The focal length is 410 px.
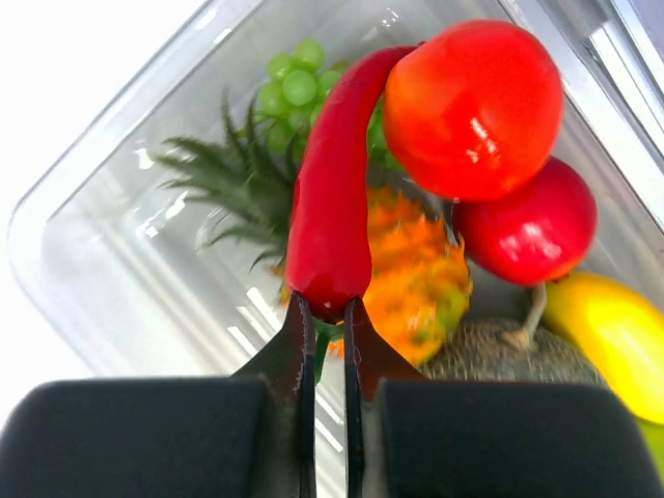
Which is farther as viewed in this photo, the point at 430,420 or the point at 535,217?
the point at 535,217

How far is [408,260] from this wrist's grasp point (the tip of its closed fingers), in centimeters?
6.5

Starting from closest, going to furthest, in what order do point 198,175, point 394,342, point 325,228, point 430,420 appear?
point 430,420 < point 325,228 < point 394,342 < point 198,175

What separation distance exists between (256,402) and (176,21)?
0.694 ft

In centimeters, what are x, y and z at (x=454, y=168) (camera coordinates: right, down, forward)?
(4.7, -3.4, 16.0)

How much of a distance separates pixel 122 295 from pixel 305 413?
29.3 cm

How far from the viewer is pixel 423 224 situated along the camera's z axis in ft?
0.696

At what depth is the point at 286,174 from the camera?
0.765 feet

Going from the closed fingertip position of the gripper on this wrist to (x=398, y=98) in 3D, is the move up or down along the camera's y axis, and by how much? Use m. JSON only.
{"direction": "up", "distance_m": 0.082}

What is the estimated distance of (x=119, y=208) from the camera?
1.000ft

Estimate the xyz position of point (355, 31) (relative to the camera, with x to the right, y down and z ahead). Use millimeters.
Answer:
(13, -146, 265)

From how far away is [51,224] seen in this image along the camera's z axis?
0.757 ft

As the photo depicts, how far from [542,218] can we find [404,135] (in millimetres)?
97

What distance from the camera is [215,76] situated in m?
0.280

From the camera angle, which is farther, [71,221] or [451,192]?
[71,221]

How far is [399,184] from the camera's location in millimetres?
255

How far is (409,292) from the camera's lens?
0.640 ft

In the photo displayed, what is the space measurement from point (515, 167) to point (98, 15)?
295mm

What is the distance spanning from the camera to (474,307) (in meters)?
0.292

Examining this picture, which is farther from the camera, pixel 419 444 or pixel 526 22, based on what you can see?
pixel 526 22

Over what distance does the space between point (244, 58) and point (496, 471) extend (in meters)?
0.297

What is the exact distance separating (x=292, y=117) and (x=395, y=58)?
77mm

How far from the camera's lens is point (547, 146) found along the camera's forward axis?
0.518 feet

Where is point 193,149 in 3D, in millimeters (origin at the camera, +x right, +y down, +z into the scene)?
(-76, -55, 215)

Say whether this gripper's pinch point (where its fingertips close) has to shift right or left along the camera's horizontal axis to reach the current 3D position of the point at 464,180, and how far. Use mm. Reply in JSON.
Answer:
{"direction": "right", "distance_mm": 54}

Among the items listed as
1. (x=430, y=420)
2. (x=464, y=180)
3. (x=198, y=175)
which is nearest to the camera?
(x=430, y=420)

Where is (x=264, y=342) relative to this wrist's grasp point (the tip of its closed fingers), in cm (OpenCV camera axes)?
(-5.5, 5.1, 17.1)
